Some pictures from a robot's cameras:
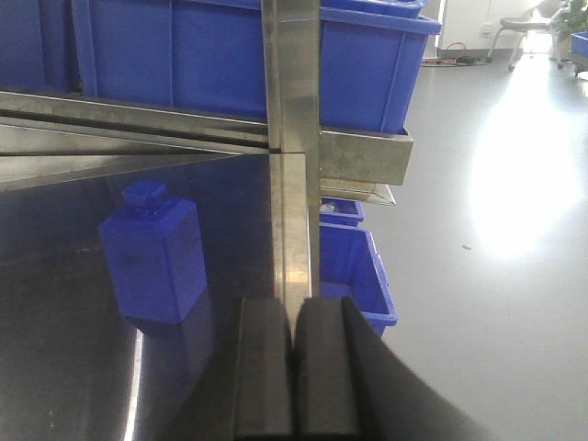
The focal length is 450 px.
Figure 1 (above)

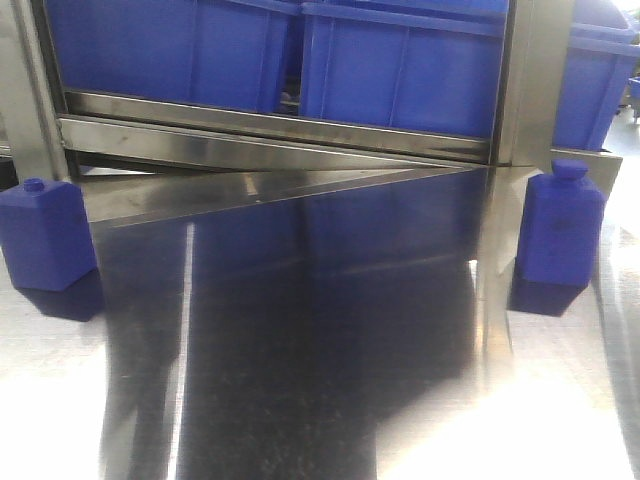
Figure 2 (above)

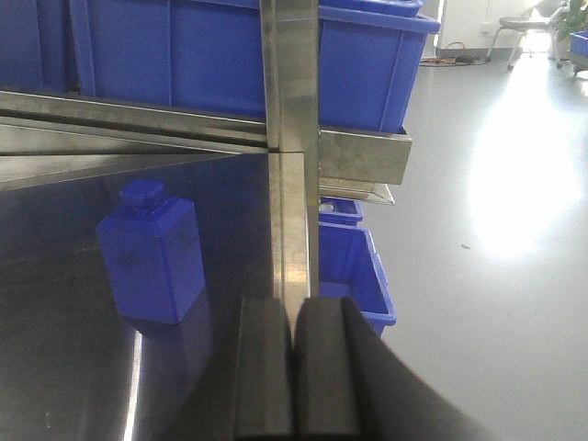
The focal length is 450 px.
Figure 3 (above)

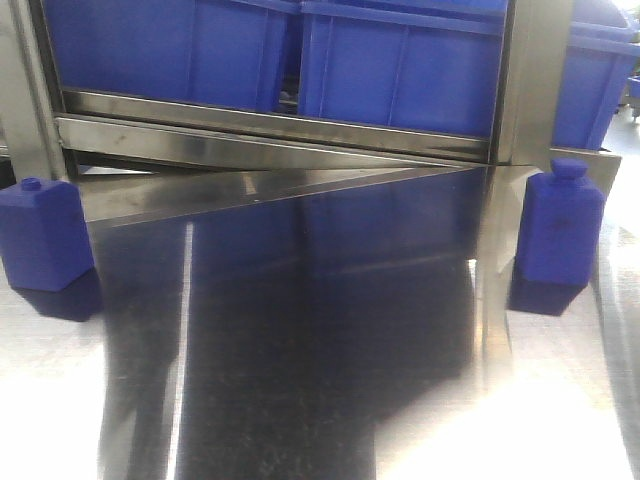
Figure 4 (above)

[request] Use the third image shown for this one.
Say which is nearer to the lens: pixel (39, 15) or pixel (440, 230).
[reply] pixel (39, 15)
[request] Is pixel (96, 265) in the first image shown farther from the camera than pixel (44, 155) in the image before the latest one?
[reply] No
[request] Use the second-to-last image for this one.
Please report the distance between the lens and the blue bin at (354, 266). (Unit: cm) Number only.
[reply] 121.5
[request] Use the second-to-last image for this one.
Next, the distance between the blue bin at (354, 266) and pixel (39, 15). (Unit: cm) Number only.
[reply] 89.3
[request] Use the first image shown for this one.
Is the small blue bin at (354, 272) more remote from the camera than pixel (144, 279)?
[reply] Yes
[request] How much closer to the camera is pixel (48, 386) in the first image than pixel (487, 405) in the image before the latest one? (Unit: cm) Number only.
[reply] 82.4
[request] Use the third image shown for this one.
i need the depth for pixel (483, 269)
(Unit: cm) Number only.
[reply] 153.0
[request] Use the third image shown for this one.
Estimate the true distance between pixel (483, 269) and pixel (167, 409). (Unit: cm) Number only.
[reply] 147.3
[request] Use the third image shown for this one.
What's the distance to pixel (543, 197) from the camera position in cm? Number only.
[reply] 194.8
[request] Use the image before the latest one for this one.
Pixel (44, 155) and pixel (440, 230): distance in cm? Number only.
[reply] 148.9
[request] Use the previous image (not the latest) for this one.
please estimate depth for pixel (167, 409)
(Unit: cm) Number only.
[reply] 23.9
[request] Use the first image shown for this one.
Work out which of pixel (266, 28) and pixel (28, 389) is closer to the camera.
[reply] pixel (28, 389)
